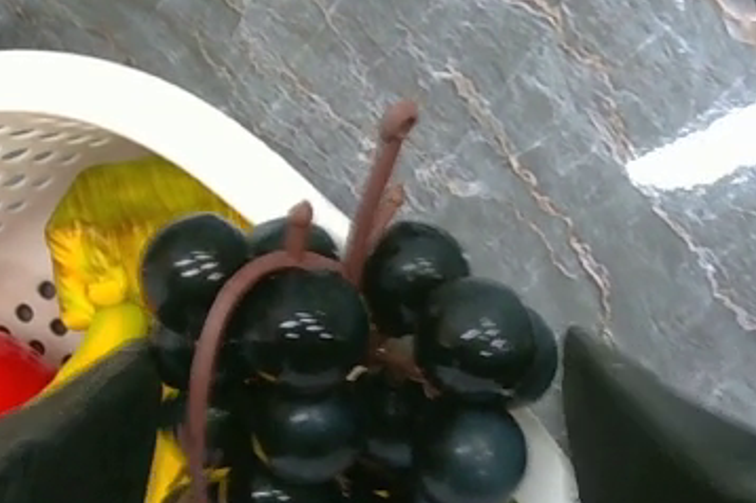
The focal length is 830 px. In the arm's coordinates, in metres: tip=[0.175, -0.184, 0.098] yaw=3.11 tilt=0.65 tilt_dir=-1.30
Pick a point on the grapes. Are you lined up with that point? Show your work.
Grapes: pixel (317, 457)
Where the gripper would land, going straight down: (361, 352)
Error right in the image ≈ -0.002 m
Error up in the image ≈ -0.009 m
Image right, in the arm's axes = (cos(yaw), sin(yaw)) = (cos(3.11), sin(3.11)) = (-1.000, 0.032)
Image up, in the arm's axes = (-sin(yaw), cos(yaw)) = (-0.032, -1.000)
Move = error right × image right + error up × image up = -0.002 × (-1.000, 0.032) + (-0.009) × (-0.032, -1.000) = (0.002, 0.009) m
Goal = tip + move = (0.175, -0.184) + (0.002, 0.009) = (0.177, -0.175) m
Distance to move = √(0.002² + 0.009²) = 0.009 m
Lined up (within 0.02 m)? 0.009 < 0.02, so yes
